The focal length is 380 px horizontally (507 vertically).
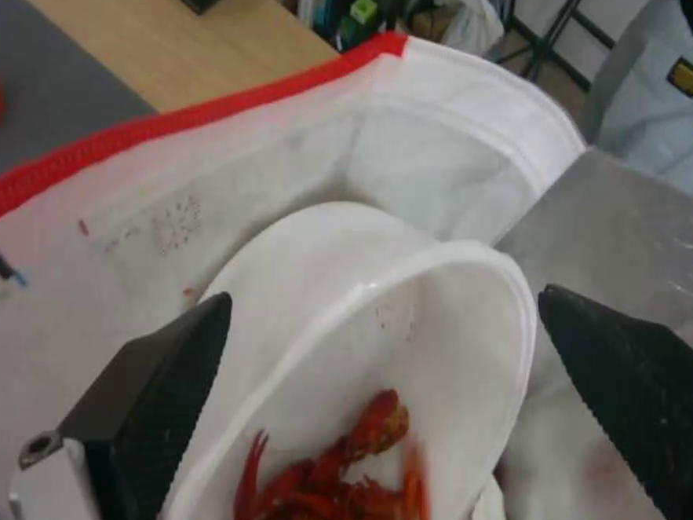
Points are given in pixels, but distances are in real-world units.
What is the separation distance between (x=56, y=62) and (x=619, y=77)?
941mm

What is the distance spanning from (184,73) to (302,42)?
0.604ft

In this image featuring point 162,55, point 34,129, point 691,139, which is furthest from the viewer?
point 691,139

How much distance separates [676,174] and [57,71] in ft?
3.166

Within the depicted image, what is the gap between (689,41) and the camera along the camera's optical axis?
0.631 m

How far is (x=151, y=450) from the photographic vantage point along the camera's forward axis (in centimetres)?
8.2

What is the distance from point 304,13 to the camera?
87.4cm

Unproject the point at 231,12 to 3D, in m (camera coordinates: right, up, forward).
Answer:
(-0.170, 0.276, 0.569)

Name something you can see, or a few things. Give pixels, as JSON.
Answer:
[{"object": "white bowl", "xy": [384, 346]}]

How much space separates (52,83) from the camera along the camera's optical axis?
435 mm

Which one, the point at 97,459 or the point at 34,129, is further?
the point at 34,129

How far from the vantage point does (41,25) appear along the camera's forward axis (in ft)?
1.509

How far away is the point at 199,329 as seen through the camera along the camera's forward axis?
0.104 meters

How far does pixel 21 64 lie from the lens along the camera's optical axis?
432 mm

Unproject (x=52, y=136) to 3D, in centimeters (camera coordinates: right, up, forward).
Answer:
(-31.4, 9.9, 41.1)

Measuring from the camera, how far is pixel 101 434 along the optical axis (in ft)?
0.235

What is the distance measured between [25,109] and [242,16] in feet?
0.956

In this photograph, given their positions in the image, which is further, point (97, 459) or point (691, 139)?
point (691, 139)
